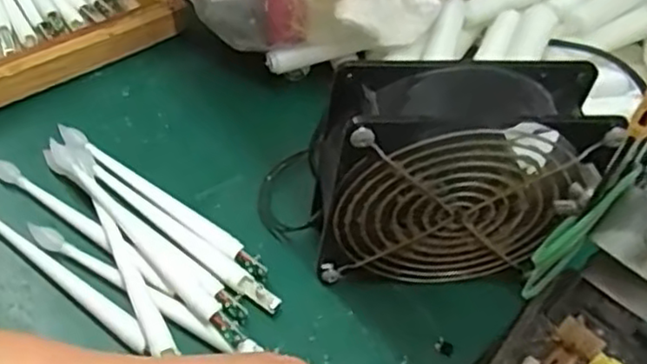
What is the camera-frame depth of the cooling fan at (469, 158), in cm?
32.2
